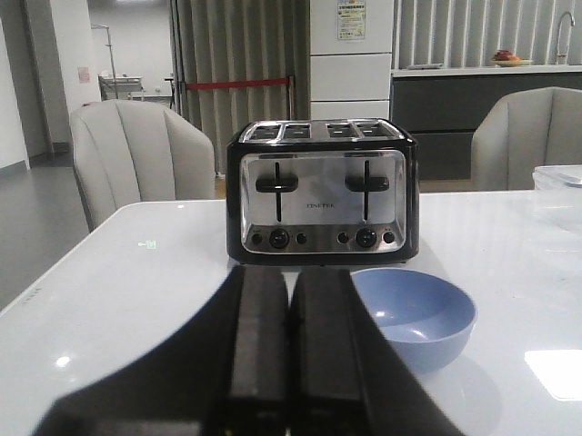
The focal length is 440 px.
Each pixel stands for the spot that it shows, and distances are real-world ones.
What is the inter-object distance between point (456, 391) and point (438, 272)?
8.95 inches

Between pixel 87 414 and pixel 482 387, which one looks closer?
pixel 87 414

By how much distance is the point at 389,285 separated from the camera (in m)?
0.479

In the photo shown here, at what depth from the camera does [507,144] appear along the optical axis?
167.5cm

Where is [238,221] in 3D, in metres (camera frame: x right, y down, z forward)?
(-0.071, 0.031, 0.597)

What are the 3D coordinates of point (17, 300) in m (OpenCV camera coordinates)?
(-0.339, 0.127, 0.557)

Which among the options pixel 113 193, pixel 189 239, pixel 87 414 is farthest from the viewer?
pixel 113 193

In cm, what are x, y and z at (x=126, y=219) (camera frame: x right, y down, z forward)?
(-30.9, 4.0, 84.0)

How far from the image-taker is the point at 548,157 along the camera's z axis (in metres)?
1.658

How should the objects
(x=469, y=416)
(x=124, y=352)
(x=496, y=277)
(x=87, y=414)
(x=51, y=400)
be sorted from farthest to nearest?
(x=496, y=277) > (x=124, y=352) > (x=51, y=400) > (x=469, y=416) > (x=87, y=414)

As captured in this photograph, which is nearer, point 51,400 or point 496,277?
point 51,400

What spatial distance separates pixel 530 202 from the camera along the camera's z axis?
86.1 cm

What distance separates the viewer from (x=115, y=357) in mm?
440

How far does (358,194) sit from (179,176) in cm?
120.1

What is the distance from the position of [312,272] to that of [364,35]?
344.0cm

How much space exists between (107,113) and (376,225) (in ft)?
3.933

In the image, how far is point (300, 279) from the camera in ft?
0.358

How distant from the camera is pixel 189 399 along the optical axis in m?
0.064

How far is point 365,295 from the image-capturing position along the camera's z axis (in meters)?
0.474

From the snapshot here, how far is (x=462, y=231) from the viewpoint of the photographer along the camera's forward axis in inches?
28.77

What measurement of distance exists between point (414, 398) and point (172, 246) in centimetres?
66.7

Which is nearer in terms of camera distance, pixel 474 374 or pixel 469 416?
pixel 469 416

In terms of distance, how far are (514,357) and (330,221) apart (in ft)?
0.855
